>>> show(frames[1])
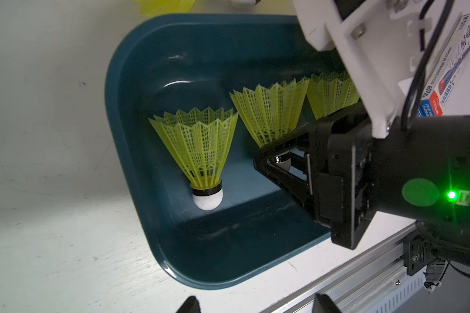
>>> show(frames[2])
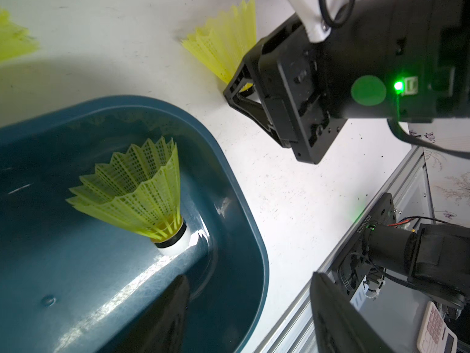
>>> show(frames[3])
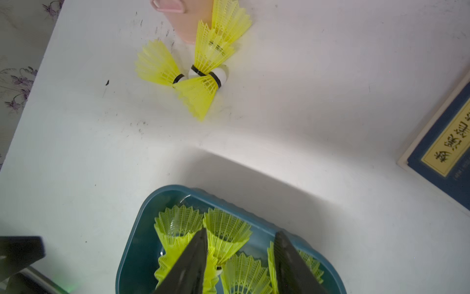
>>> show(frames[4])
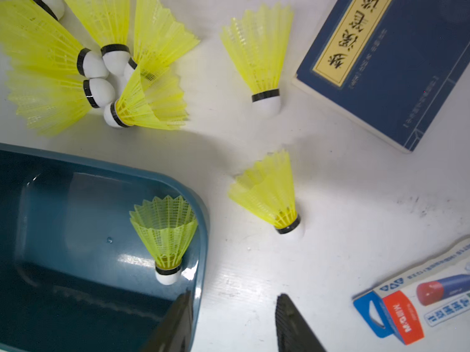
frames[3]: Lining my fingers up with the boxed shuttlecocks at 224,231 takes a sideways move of 0.015 meters left.
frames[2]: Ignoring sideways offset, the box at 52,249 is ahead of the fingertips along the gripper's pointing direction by 0.032 meters.
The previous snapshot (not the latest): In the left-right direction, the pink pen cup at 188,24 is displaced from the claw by 0.072 meters left.
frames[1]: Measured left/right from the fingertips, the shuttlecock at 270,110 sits 0.008 meters right.
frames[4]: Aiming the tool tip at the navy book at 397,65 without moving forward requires 0.154 meters right and 0.095 meters up.
